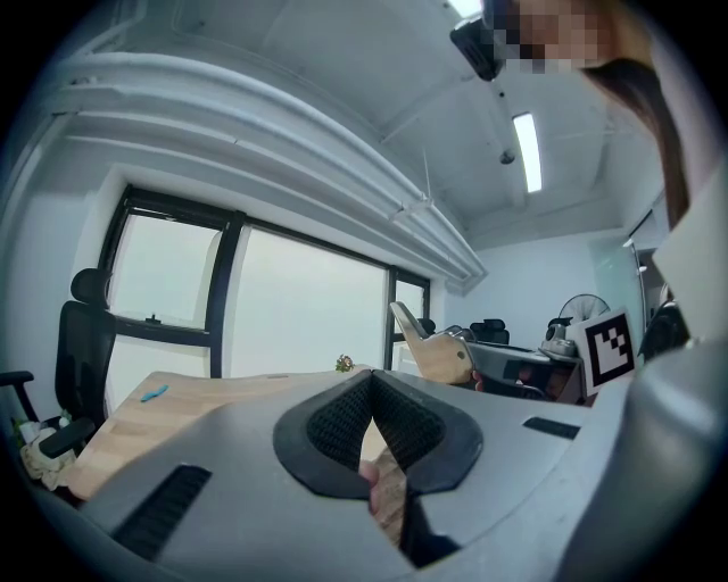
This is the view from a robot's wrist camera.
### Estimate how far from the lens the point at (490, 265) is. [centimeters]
267.2

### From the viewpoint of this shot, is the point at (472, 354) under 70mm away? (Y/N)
N

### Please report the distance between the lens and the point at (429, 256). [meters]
2.122

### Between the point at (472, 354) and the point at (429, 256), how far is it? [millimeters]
2154

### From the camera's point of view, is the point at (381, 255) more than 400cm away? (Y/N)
N

